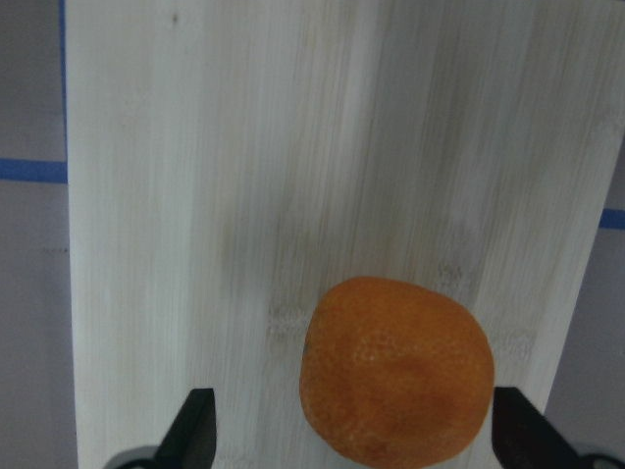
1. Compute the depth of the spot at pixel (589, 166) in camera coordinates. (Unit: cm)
20.4 centimetres or so.
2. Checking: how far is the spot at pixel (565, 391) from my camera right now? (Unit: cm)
Its depth is about 24.7 centimetres.
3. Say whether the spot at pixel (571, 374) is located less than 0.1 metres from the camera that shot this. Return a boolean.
False
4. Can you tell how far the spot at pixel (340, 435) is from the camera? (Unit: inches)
About 6.3 inches.
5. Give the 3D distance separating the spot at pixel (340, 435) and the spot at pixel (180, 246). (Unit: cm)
Looks like 10.6 centimetres.
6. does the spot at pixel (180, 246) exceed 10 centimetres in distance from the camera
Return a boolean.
True
